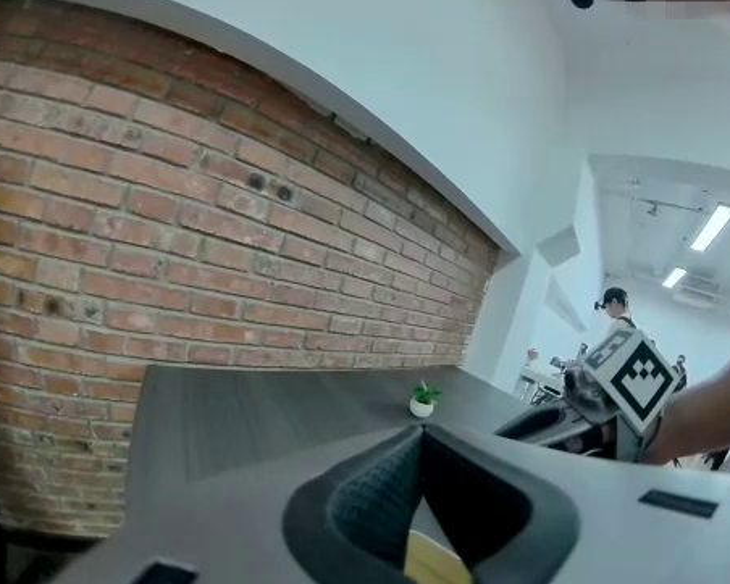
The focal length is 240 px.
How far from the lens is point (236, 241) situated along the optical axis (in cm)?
54.2

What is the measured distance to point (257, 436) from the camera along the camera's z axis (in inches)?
15.11

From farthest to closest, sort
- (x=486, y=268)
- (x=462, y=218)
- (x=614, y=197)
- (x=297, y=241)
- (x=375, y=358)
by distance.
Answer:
(x=614, y=197)
(x=486, y=268)
(x=462, y=218)
(x=375, y=358)
(x=297, y=241)

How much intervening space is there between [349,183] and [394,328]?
0.51 m

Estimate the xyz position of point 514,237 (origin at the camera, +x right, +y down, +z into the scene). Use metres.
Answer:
(0.674, -0.261, 0.969)

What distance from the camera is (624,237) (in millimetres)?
2499

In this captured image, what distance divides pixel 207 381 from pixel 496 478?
1.985 ft

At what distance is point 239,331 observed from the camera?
58.4 cm

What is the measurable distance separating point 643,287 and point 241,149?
21.125ft

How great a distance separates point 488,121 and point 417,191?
37.6cm

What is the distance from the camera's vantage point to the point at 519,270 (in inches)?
41.94

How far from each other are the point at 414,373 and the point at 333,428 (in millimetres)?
519

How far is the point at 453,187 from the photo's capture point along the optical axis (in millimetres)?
706

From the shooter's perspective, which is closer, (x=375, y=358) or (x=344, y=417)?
(x=344, y=417)

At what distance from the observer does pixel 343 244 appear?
69.2cm

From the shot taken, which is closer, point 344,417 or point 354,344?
point 344,417

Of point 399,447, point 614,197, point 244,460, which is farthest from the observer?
point 614,197

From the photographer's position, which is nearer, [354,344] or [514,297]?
[354,344]

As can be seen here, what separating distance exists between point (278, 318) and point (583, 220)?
60.28 inches

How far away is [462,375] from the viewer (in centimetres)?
102.4

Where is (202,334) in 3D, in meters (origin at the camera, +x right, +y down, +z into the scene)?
(-0.383, 0.094, 0.536)

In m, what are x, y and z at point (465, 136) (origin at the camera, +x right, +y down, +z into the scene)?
(0.299, -0.505, 0.659)

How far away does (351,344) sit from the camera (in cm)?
78.2
